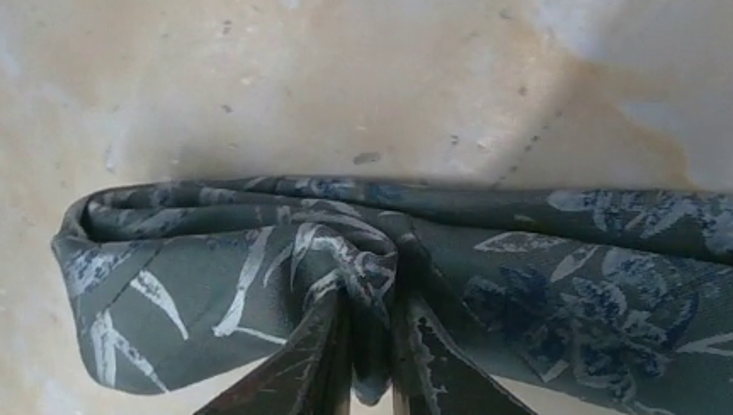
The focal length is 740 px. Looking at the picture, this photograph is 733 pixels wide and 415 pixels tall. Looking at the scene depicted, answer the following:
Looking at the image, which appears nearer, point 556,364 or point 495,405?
point 495,405

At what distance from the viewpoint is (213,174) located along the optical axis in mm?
170

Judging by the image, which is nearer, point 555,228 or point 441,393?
point 441,393

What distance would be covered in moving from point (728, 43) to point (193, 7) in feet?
0.35

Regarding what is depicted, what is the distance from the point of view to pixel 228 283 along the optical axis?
15.3 centimetres

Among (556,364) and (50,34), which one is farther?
(50,34)

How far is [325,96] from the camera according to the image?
0.495 feet

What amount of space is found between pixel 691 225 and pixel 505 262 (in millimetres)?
32

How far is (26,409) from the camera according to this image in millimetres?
234

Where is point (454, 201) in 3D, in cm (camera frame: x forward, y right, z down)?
(14.2, 1.7, -0.1)

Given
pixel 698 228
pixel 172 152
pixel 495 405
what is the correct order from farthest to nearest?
pixel 172 152
pixel 698 228
pixel 495 405

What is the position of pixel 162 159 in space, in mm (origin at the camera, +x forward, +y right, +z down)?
(176, -48, -11)

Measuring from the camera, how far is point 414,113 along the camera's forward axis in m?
0.14

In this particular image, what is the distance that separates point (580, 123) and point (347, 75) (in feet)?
0.15

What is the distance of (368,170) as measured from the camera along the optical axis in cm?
15.2

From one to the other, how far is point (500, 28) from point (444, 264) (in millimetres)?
44

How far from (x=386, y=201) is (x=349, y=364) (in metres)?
0.03

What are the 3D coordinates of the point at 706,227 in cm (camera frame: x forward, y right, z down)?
(12.1, 5.7, 0.3)

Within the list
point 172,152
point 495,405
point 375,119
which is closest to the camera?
point 495,405

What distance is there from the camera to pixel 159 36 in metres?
0.16

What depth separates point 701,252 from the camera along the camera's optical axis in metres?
0.12

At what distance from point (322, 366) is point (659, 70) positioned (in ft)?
0.24

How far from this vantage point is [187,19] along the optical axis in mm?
160
